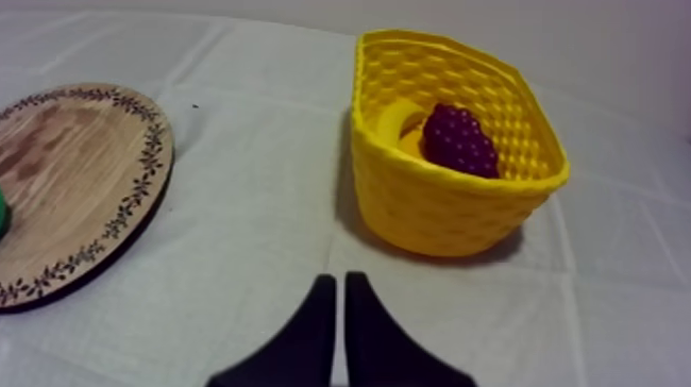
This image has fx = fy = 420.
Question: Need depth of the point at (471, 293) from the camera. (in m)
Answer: 0.316

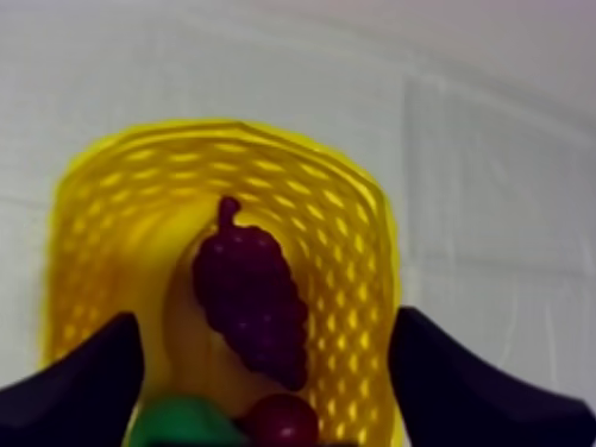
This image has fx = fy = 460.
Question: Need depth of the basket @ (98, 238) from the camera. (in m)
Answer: 0.234

